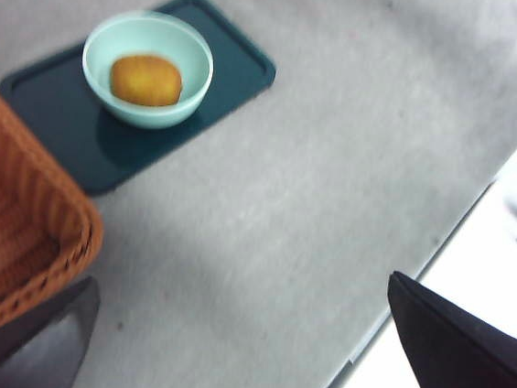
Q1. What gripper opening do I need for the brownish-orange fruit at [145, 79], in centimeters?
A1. 6.8

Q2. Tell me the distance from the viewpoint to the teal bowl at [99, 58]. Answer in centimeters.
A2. 41.3

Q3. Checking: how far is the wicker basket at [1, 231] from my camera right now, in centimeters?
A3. 35.0

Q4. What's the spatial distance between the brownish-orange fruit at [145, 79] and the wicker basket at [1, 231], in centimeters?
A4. 18.5

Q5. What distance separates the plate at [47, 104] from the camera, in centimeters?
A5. 41.9

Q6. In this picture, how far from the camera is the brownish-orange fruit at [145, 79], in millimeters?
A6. 399

